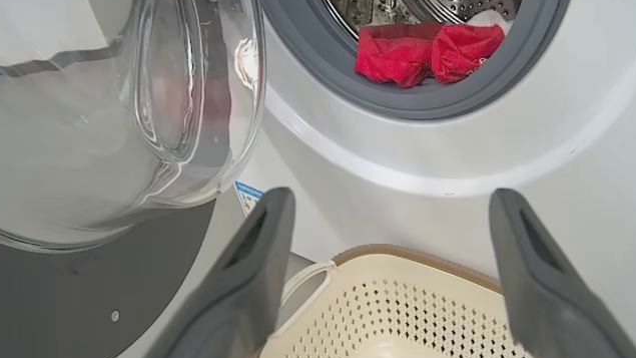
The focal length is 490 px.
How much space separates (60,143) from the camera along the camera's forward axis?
0.289 metres

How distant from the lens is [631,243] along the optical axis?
1.285 feet

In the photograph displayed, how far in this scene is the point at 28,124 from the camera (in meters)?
0.273

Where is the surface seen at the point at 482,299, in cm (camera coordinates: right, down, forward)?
(18.1, 13.4, 53.3)

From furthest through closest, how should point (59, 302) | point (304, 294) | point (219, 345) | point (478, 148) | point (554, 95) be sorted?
point (304, 294)
point (478, 148)
point (554, 95)
point (59, 302)
point (219, 345)

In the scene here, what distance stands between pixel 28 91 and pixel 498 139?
0.363 m

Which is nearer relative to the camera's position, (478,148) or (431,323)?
(478,148)

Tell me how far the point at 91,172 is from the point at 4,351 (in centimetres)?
10.7

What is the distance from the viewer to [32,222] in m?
0.296

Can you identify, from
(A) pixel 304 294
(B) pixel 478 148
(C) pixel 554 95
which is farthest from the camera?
(A) pixel 304 294

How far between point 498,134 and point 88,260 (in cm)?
34.5

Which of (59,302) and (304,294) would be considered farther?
(304,294)

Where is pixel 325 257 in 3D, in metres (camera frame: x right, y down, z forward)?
(0.010, 0.116, 0.735)

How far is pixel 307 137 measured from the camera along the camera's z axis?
1.989 ft

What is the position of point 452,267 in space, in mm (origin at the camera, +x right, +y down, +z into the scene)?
(151, 101, 548)

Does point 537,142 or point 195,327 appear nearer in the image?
point 195,327

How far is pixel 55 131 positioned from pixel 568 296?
283mm

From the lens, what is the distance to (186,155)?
36.0 cm

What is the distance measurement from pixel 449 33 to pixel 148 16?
28.8 centimetres

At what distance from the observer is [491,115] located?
1.436 feet

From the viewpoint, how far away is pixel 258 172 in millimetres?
718

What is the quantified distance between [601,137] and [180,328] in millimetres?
371

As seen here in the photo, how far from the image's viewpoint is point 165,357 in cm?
7.2
